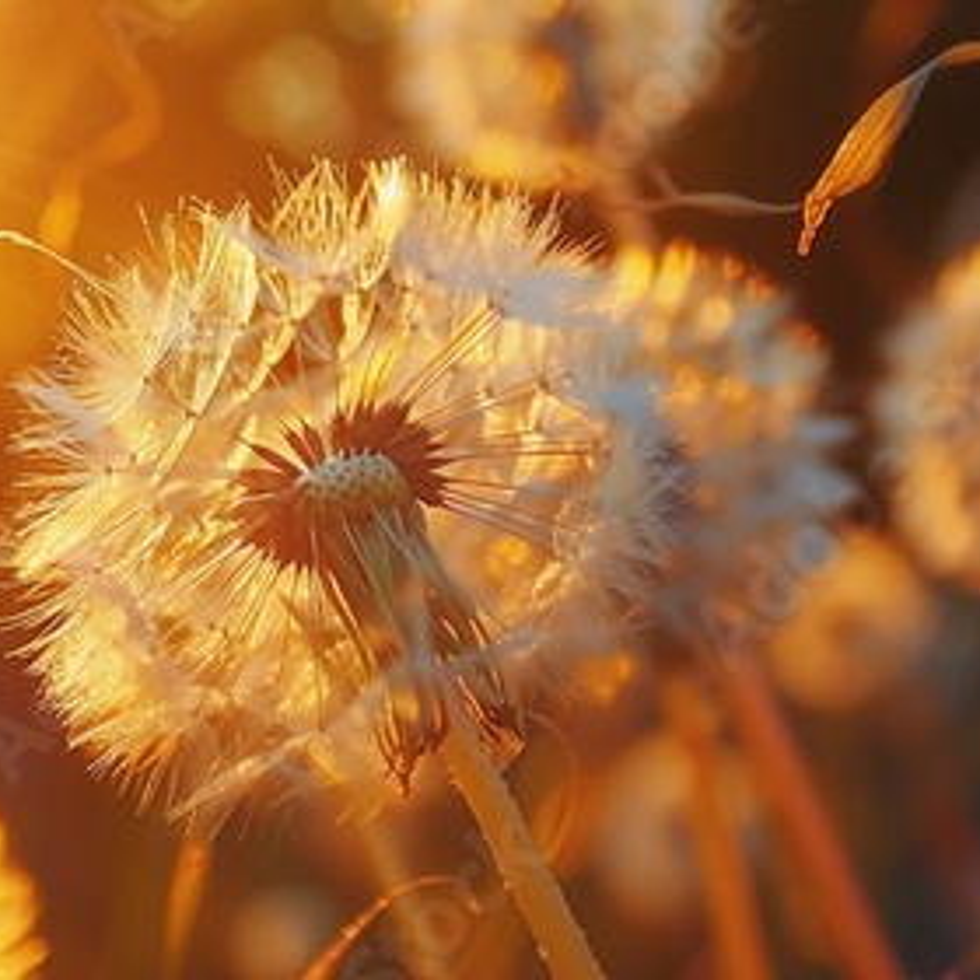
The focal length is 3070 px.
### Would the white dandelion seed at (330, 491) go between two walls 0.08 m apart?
Yes

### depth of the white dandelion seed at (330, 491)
Roughly 0.191 m.

